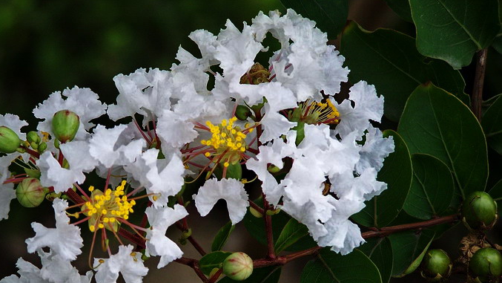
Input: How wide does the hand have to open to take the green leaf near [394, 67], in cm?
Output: 2.3
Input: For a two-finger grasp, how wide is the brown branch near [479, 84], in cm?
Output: 0.3
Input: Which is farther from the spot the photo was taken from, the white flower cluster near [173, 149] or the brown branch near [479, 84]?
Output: brown branch
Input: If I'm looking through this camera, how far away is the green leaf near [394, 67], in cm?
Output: 27.5
